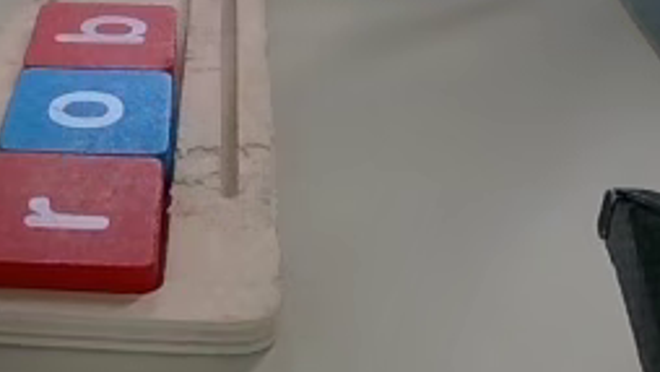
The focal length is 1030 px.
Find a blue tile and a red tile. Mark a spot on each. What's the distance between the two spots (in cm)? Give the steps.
Blue tile: pixel (63, 110), depth ≈ 18.3 cm
Red tile: pixel (58, 225), depth ≈ 15.5 cm
Gap across the image ≈ 1.9 cm
Depth gap = 18.3 - 15.5 = 2.8 cm
Straight-line distance = √(gap across the image² + depth gap²) = √(1.9² + 2.8²) = 3.4 cm
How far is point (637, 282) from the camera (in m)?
0.096
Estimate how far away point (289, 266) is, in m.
0.166
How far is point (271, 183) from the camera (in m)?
0.173
